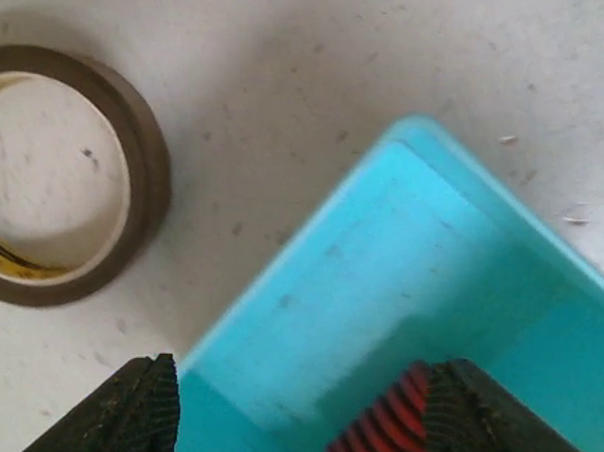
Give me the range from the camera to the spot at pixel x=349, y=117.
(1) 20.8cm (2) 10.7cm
(1) 20.8cm

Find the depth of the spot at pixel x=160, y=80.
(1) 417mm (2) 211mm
(2) 211mm

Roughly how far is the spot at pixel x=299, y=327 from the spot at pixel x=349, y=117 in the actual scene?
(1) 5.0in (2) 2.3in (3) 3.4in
(3) 3.4in

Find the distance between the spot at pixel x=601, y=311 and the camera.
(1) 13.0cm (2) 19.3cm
(2) 19.3cm

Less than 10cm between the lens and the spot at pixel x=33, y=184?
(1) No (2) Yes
(1) No

